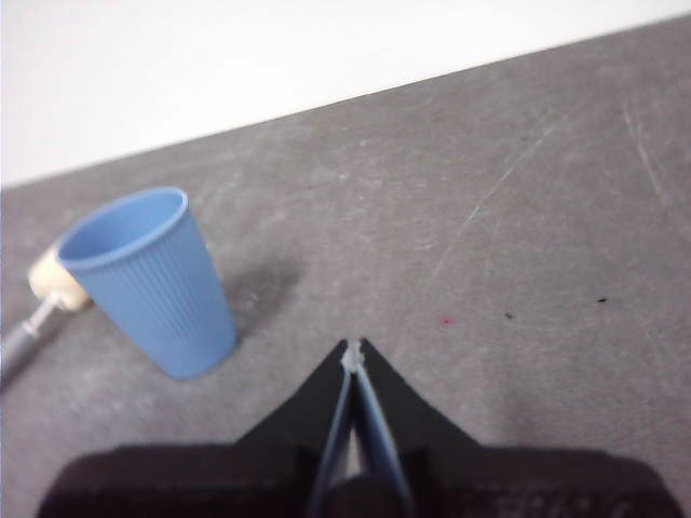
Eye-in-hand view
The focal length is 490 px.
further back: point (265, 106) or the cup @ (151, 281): Point (265, 106).
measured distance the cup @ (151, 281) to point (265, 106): 0.542 m.
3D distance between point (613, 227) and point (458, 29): 0.445 m.
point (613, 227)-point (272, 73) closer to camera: Point (613, 227).
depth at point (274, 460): 0.056 m.
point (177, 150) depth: 0.764 m.
